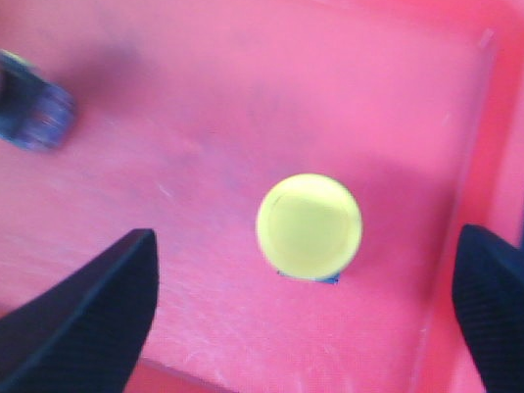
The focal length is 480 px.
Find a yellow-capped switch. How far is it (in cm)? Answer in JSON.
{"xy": [309, 225], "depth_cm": 18.9}
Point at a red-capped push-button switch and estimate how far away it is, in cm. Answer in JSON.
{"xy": [28, 108], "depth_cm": 23.6}
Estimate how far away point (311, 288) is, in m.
0.25
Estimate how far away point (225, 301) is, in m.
0.25
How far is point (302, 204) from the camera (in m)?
0.19
